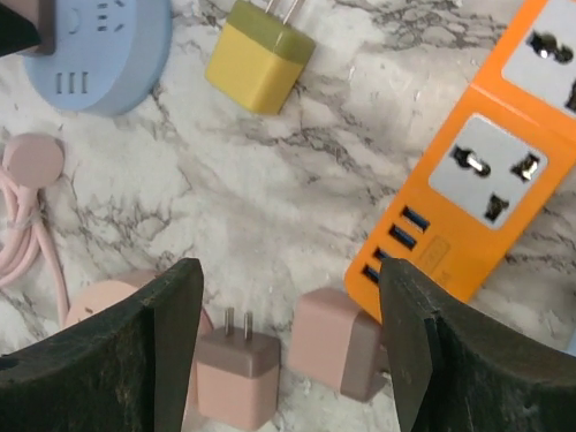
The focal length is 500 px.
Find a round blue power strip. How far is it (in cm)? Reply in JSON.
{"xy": [96, 78], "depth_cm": 29.2}
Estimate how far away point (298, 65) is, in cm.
25.0
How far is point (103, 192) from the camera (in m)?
0.339
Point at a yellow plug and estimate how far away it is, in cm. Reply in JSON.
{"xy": [262, 53], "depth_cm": 24.1}
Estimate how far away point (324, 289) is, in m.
0.256
